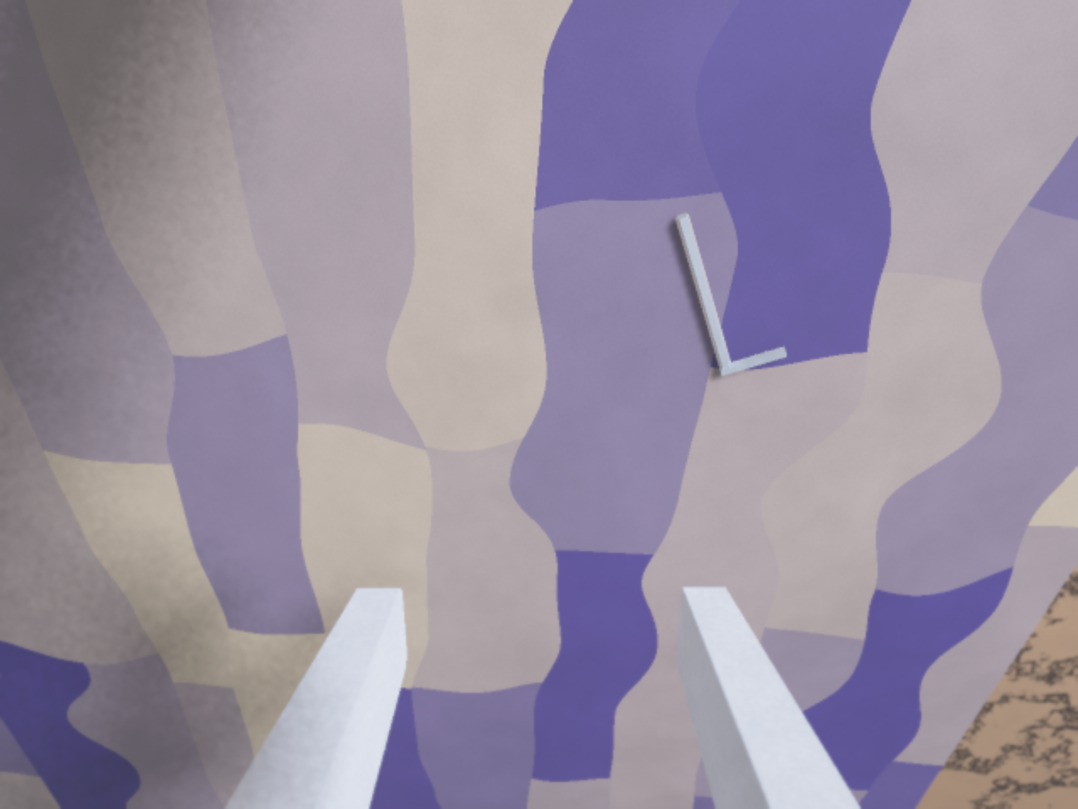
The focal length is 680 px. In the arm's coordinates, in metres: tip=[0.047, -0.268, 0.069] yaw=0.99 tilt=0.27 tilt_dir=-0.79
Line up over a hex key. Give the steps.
Hex key: pixel (711, 310)
Going straight down, the gripper lands at: (564, 281)
Gap right in the image ≈ 0.052 m
Gap up in the image ≈ -0.009 m
Image right, in the arm's axes = (cos(yaw), sin(yaw)) = (cos(0.99), sin(0.99)) = (0.549, 0.836)
Image up, in the arm's axes = (-sin(yaw), cos(yaw)) = (-0.836, 0.549)
Move = gap right × image right + gap up × image up = 0.052 × (0.549, 0.836) + (-0.009) × (-0.836, 0.549) = (0.036, 0.039) m
Target = tip + move = (0.047, -0.268) + (0.036, 0.039) = (0.083, -0.229) m
Distance to move = √(0.036² + 0.039²) = 0.053 m
Lined up before the move (within 0.02 m)? 0.053 ≥ 0.02, so no
